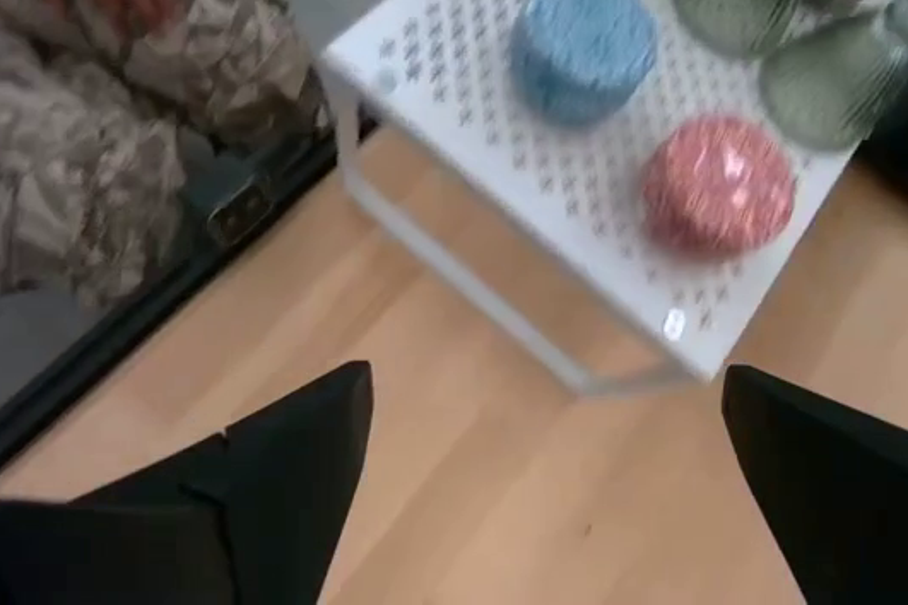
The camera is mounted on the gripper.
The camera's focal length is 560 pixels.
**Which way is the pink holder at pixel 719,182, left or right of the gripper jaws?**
Right.

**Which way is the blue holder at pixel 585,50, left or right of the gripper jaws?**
Right.

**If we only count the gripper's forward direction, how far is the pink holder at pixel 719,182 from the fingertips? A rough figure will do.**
About 5 inches.

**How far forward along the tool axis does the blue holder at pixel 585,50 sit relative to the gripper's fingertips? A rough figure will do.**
About 6 inches.

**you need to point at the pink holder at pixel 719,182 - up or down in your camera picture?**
Up.

